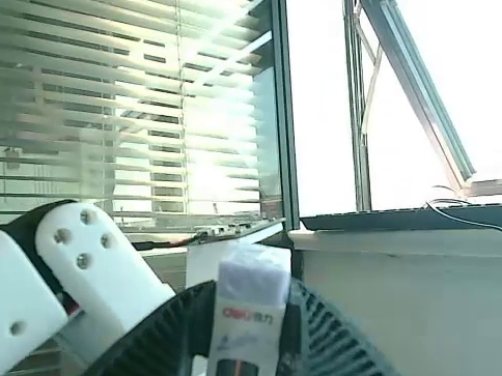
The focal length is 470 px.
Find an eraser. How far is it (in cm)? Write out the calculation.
Pixel: (246, 348)
Endpoints: (211, 345), (278, 353)
Size in pixels = √((278 − 211)² + (353 − 345)²) = 67 px
Physical size ≈ 1.7 cm
Depth = focal length × physical size ÷ size in pixels = 470 × 1.7 ÷ 67 = 11.9 cm
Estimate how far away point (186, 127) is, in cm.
72.8
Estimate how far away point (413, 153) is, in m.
0.95
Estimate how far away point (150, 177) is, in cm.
69.4
